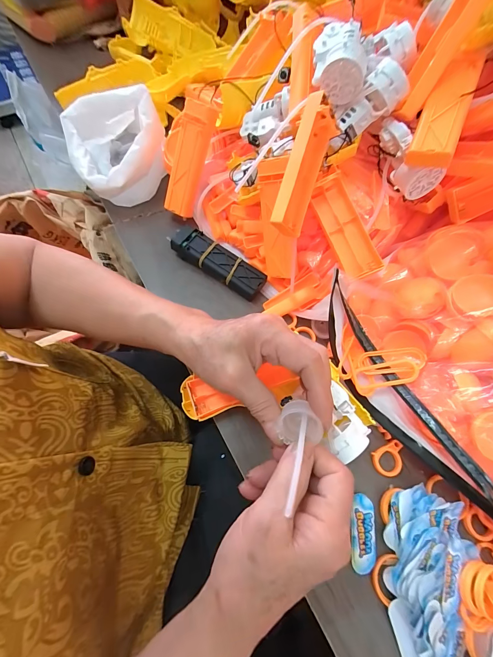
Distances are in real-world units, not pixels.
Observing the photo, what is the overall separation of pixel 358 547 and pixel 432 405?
0.424ft

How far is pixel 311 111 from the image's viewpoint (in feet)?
0.759

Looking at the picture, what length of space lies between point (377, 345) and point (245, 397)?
145 mm

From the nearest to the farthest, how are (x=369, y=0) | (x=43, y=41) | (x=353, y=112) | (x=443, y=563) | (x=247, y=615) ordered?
(x=247, y=615) → (x=443, y=563) → (x=353, y=112) → (x=369, y=0) → (x=43, y=41)

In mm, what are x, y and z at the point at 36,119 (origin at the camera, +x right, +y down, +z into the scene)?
(-528, -527, 737)

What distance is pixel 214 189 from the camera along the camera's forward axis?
13.11 inches

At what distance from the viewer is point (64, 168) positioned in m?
1.287

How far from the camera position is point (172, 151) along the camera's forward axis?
0.324 m

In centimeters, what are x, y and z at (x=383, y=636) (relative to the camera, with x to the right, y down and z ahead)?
(10.4, 23.4, 22.2)

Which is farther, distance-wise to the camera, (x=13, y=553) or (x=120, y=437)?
(x=120, y=437)

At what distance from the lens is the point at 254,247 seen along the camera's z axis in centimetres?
32.3

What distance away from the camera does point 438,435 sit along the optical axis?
21.8 cm

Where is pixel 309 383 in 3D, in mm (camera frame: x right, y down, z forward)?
(40, 34, 183)

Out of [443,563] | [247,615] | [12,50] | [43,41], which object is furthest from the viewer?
[12,50]

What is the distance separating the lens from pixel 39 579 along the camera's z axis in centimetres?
14.8

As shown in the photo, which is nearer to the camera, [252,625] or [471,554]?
[252,625]

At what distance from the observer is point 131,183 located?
328 mm

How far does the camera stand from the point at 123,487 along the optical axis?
0.785ft

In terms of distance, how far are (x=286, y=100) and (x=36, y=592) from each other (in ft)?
1.297

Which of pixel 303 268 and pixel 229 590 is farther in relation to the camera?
pixel 303 268

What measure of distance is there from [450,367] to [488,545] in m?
0.150

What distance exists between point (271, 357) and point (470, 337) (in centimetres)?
16.7

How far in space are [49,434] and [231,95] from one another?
342 millimetres
